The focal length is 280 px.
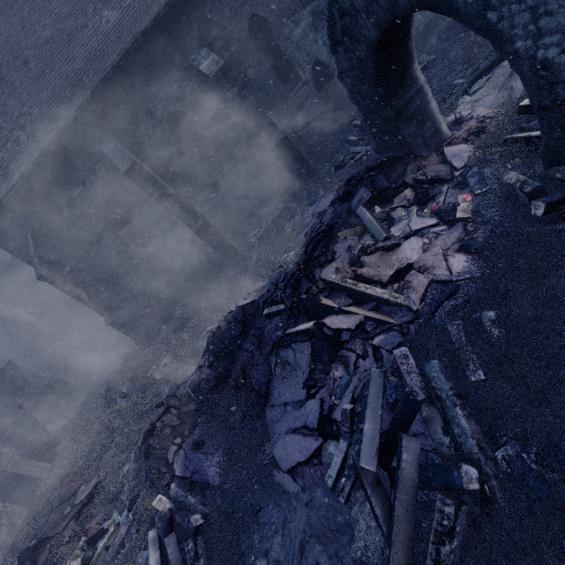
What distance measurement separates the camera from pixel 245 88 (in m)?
9.58

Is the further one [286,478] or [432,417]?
[286,478]

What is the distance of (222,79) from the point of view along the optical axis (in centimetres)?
931

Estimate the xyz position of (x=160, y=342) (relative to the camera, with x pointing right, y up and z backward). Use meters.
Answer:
(-4.70, -2.29, -10.85)

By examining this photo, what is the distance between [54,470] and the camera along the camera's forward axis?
1039 centimetres

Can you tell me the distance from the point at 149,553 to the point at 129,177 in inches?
388

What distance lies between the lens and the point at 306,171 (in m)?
10.8

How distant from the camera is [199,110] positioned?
34.0 feet

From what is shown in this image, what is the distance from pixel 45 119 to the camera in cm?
948

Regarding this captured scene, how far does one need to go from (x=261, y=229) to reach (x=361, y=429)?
9206 millimetres

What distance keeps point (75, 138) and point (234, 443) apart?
1105cm

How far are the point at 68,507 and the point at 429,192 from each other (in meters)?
11.6

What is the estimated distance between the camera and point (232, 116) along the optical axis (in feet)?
35.1

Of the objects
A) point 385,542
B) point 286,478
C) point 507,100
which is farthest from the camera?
point 507,100

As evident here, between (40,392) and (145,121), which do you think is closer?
(145,121)

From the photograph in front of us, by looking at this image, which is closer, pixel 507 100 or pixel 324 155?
pixel 507 100

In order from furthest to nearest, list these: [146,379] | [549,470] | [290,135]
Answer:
1. [290,135]
2. [146,379]
3. [549,470]

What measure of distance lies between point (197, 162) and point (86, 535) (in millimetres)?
11575

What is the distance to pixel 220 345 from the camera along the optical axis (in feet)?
22.3

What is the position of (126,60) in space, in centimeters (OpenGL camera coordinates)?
(-513, 731, -930)

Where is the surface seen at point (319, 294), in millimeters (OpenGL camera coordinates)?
(728, -237, -5613)

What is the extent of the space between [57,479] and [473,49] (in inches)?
736

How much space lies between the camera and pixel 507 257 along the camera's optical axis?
142 inches
